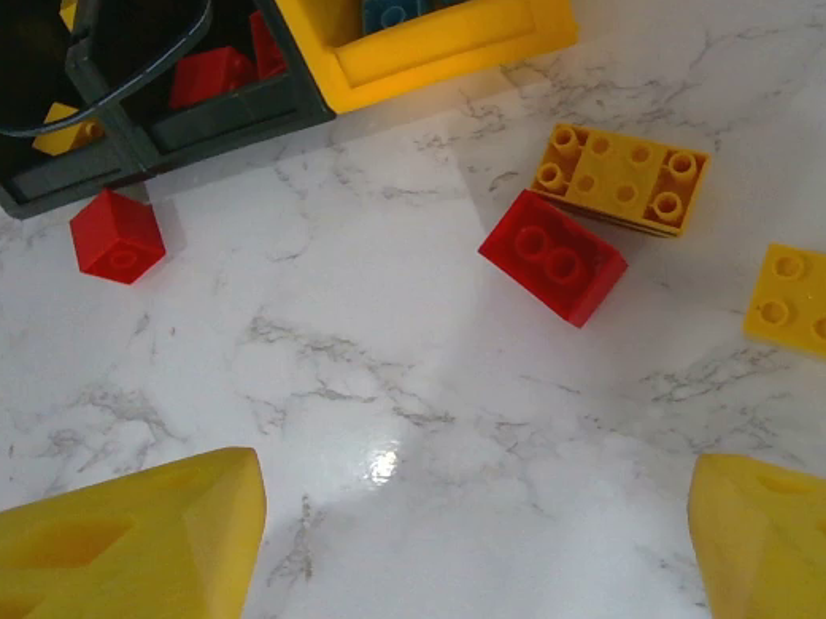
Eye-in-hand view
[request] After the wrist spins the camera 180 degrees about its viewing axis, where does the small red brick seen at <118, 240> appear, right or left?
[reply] Right
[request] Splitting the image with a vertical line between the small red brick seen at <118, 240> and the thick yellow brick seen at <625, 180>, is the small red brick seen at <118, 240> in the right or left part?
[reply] Left
